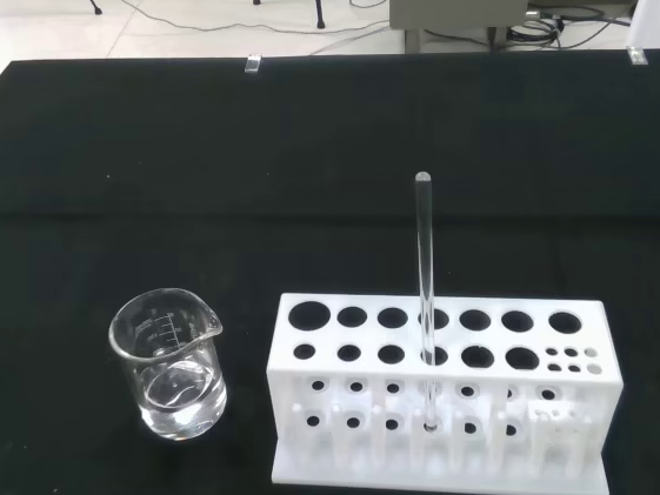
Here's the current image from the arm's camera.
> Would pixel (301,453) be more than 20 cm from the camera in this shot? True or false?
true
